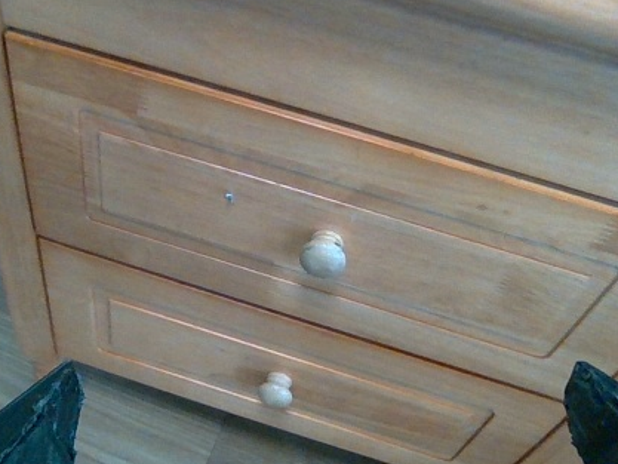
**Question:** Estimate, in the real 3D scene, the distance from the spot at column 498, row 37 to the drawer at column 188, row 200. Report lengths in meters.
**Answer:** About 0.182 m

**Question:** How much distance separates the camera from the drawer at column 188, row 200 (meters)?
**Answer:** About 0.334 m

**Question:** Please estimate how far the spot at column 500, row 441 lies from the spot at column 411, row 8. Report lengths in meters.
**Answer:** About 0.321 m

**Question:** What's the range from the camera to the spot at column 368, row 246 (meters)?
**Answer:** About 0.328 m

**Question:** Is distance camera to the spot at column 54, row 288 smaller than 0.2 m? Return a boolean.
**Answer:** False

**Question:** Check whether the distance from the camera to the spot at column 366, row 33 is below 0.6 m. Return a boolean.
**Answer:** True

